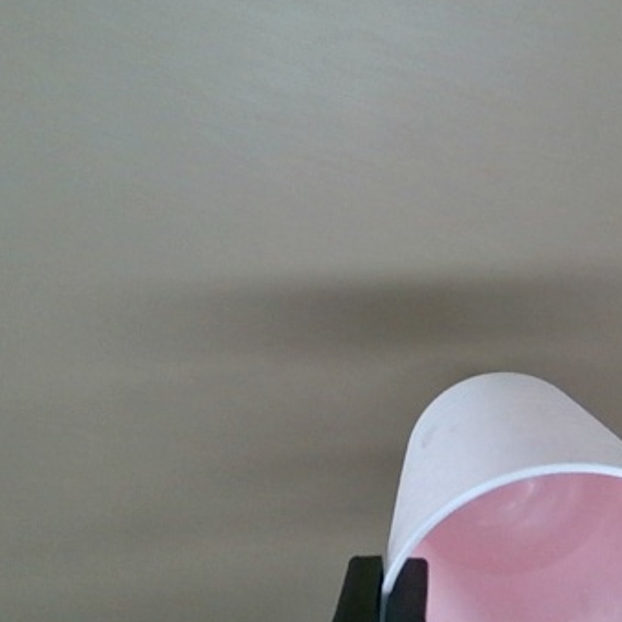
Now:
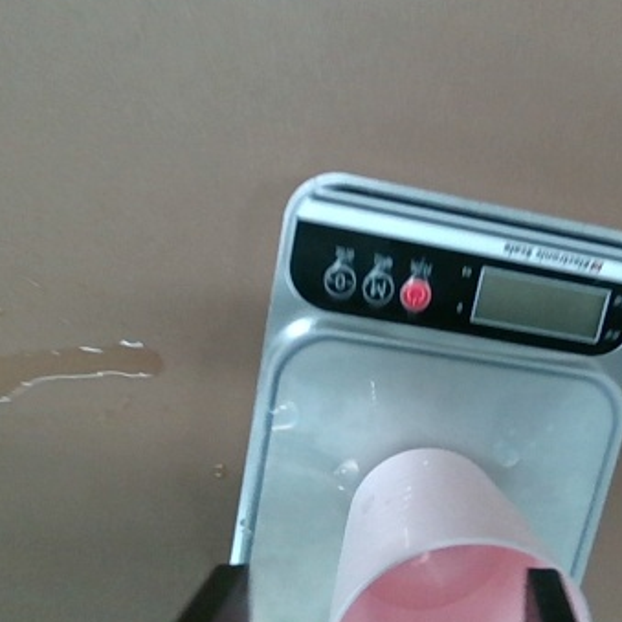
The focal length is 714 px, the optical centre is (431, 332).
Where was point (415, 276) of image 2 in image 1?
out of view
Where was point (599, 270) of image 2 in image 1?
out of view
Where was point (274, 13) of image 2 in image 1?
out of view
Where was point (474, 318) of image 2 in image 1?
out of view
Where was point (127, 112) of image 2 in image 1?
out of view
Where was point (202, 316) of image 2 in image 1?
out of view
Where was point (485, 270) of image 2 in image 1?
out of view
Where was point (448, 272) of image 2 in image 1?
out of view
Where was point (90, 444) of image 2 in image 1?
out of view
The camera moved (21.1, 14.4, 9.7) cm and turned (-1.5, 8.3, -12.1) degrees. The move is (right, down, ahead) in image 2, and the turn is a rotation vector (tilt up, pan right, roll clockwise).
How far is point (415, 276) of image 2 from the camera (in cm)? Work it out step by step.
Same point in image 1: out of view, so can't triangulate
Estimated depth ≈ 26.3 cm
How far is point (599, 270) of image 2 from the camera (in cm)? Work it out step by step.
Same point in image 1: out of view, so can't triangulate
Estimated depth ≈ 27.0 cm
